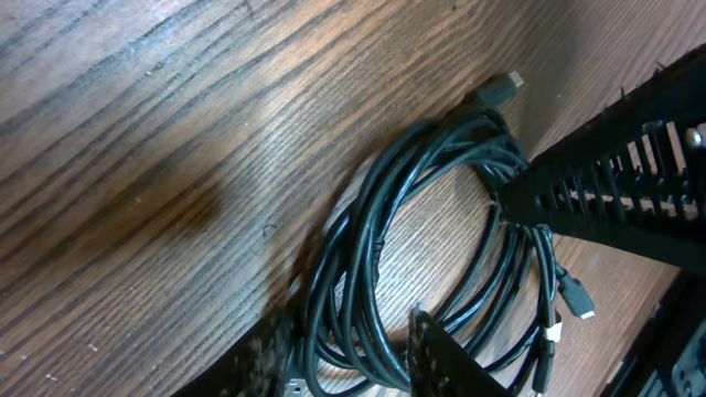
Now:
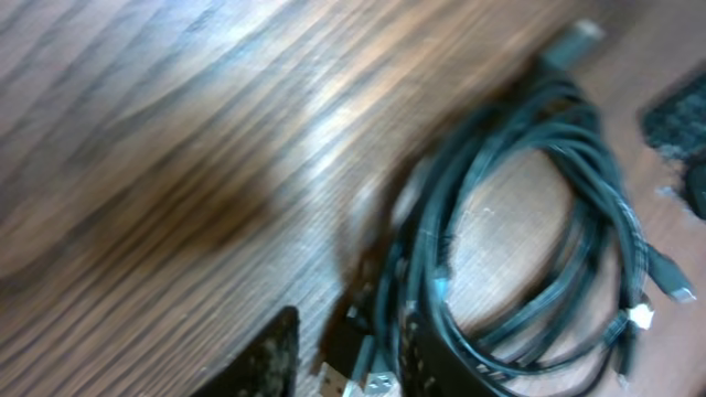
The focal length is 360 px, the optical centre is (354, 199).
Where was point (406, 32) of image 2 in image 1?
[217, 116]
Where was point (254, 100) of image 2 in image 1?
[17, 193]
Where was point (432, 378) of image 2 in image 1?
on the gripper
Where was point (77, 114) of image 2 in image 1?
out of view
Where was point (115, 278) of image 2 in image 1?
out of view
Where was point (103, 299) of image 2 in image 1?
out of view
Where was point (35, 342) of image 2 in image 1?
out of view
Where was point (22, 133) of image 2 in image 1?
out of view
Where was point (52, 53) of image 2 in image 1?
out of view
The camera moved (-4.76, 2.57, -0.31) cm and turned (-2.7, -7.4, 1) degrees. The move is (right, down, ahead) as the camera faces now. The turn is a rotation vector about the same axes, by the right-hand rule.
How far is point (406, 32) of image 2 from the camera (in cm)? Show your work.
Match in image 1: (217, 116)
Lens distortion: small
Corrected for the turn = (217, 116) rotated by (2.7, 7.4, -1) degrees = (265, 104)
Shift in x = 265 - 406 = -141 px
Pixels from centre = 265 - 354 = -89 px
Depth = (focal length * move right - pixels from centre * move ahead) / shift = (360 * (-4.76) - (-89) * (-0.31)) / (-141) = (-1713.6 - 27.59) / (-141) = -1741.19 / (-141) = 12.3 cm
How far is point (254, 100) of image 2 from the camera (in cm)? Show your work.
Match in image 1: (17, 193)
Lens distortion: small
Corrected for the turn = (17, 193) rotated by (2.7, 7.4, -1) degrees = (95, 182)
Shift in x = 95 - 254 = -159 px
Pixels from centre = 95 - 354 = -259 px
Depth = (focal length * move right - pixels from centre * move ahead) / shift = (360 * (-4.76) - (-259) * (-0.31)) / (-159) = (-1713.6 - 80.29) / (-159) = -1793.89 / (-159) = 11.3 cm
